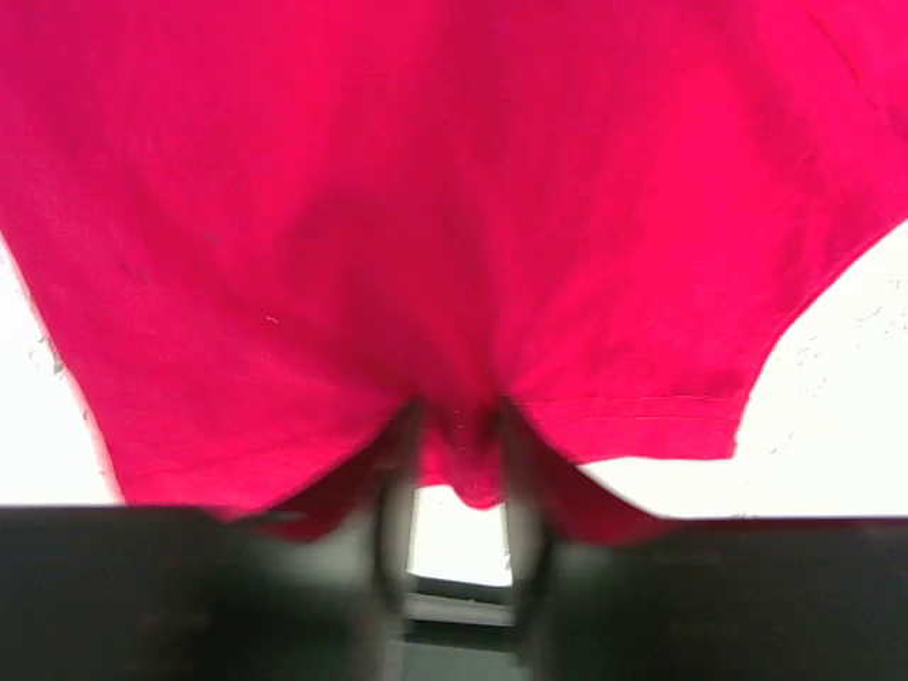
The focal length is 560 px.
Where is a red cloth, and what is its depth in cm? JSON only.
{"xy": [291, 219], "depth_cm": 12.1}
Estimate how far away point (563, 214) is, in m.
0.128
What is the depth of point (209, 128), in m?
0.111
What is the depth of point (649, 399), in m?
0.155
